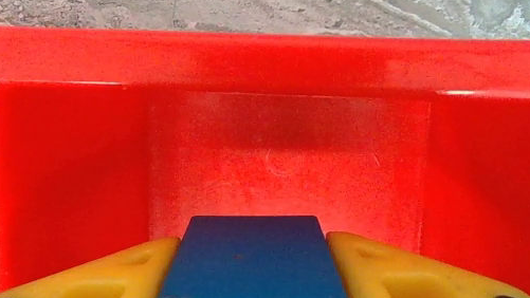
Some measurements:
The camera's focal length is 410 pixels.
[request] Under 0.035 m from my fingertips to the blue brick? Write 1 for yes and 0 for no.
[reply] 1
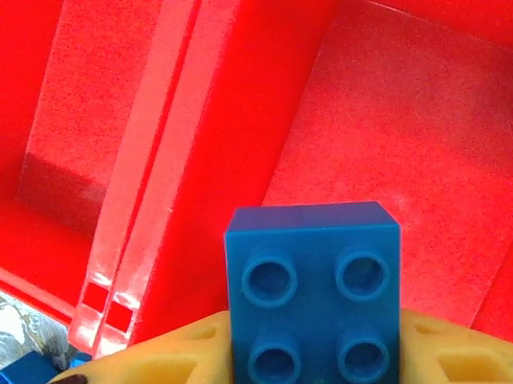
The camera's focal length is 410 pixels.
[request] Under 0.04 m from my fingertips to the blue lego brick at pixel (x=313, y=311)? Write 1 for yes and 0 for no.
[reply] 1
